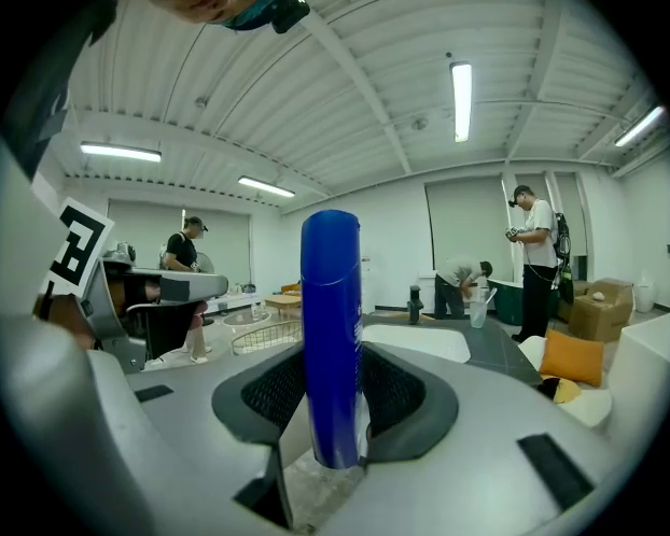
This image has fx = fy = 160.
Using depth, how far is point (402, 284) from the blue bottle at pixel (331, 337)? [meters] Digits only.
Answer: 3.1
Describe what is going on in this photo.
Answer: A gripper holds a tall blue cylindrical object in the foreground, seen through a wide fisheye lens. Behind it is a bright room with white walls, ceiling lights and several people, including one bending over and others standing. Tables, a cardboard box and an orange cushion are also in view.
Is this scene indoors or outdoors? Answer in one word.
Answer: Indoors
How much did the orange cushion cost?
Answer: The photo doesn't show the cushion's price, so I can't tell.
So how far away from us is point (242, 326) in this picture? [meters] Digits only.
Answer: 1.5
